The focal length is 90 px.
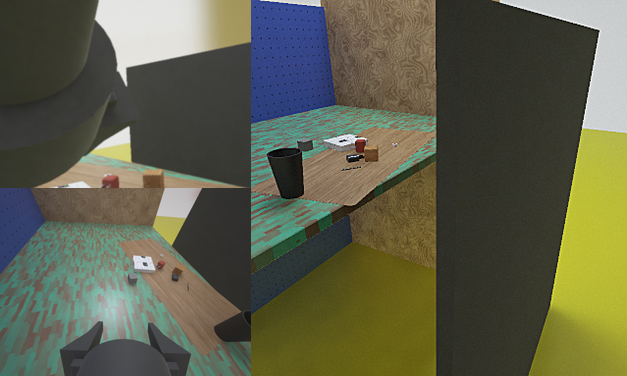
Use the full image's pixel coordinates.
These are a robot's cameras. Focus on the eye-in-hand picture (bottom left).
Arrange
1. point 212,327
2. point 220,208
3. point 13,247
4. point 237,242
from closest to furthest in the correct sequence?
point 212,327
point 13,247
point 237,242
point 220,208

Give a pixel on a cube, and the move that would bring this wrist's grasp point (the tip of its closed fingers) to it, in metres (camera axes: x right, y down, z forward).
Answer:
(178, 269), offset (0.246, -0.118, 0.303)

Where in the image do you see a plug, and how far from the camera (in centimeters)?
[175, 277], 41.5 centimeters

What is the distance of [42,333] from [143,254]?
53.0cm

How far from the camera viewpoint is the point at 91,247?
1.709ft

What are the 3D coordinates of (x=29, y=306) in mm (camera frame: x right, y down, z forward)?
(-287, 74, 280)

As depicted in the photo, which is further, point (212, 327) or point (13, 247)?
point (13, 247)

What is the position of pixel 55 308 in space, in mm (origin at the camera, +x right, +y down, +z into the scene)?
(-214, 80, 286)

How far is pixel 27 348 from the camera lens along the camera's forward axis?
0.719ft

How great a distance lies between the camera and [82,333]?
252 millimetres

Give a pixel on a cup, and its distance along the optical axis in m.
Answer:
[235, 327], 0.242 m

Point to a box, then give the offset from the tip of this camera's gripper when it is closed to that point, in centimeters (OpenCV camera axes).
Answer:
[142, 264], offset (8.3, -14.4, 31.4)

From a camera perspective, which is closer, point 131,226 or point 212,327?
point 212,327

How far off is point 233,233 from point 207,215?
0.825ft

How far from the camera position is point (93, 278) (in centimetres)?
37.9

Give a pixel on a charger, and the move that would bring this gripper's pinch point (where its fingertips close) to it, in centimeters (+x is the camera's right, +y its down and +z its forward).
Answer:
[160,265], offset (16.7, -14.2, 31.6)

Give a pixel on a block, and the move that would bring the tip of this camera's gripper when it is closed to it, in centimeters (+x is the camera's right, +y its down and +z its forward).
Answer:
(132, 278), offset (2.7, -7.5, 23.4)

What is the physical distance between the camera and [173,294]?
1.226 feet

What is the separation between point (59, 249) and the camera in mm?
477

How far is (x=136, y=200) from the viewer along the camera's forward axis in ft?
2.289

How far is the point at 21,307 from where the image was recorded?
0.276 metres

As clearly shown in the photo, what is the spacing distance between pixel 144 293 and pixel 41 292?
0.356 m

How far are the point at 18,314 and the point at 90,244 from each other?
428 millimetres
